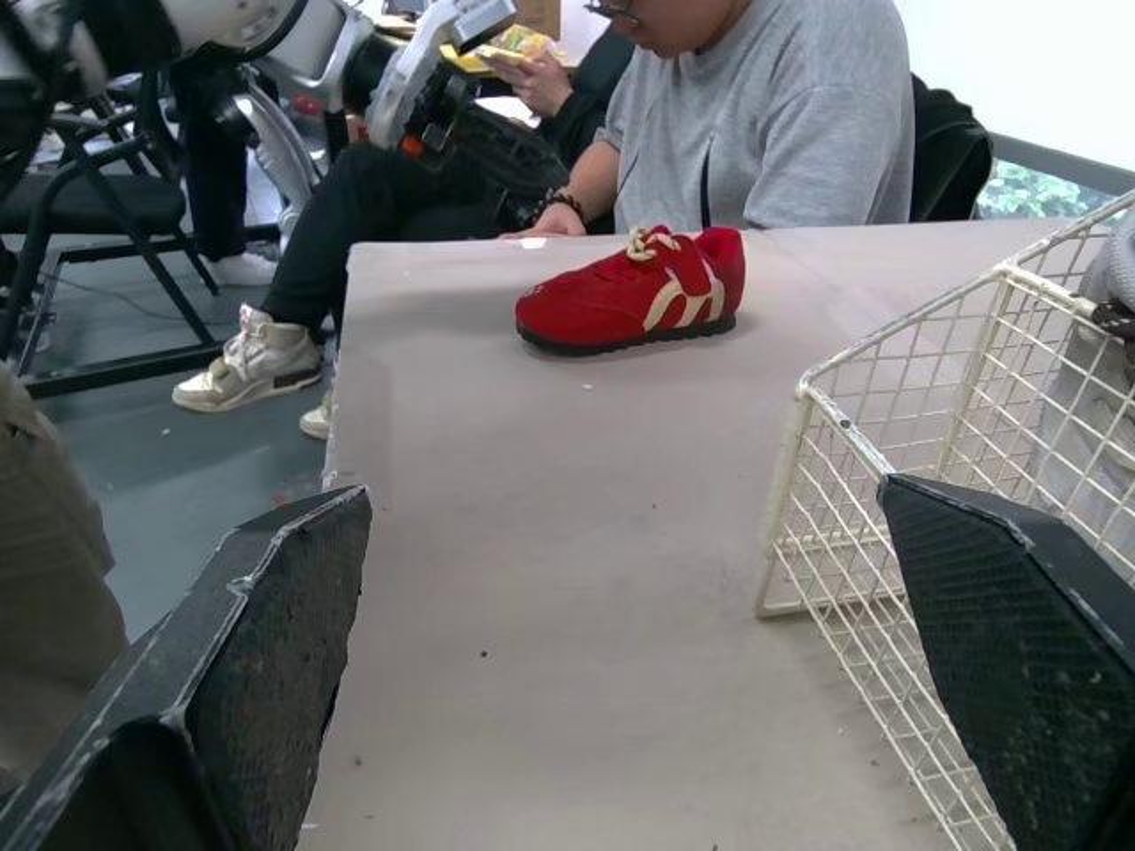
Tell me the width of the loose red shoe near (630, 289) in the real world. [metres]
About 0.066 metres.
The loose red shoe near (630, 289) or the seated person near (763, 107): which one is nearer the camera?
That would be the loose red shoe.
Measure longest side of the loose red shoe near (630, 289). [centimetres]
around 15.5 centimetres
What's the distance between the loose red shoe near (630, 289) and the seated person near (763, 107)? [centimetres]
That's roughly 50.1 centimetres.
